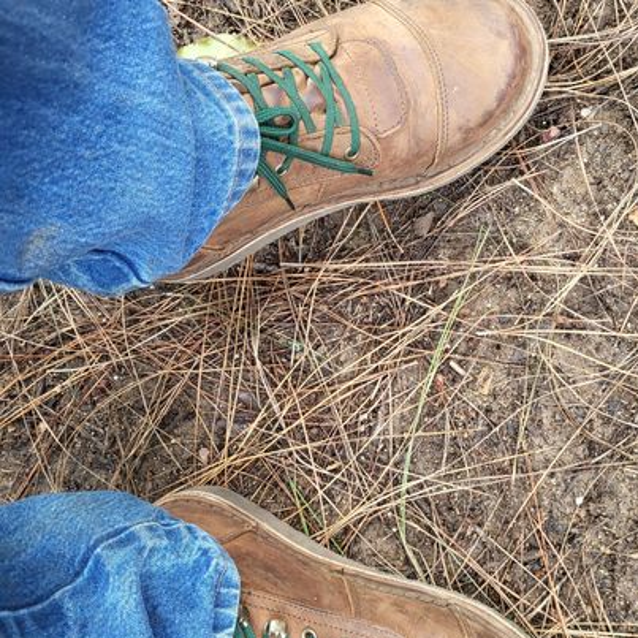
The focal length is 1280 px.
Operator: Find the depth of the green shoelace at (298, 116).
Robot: Approximately 30.2 in.
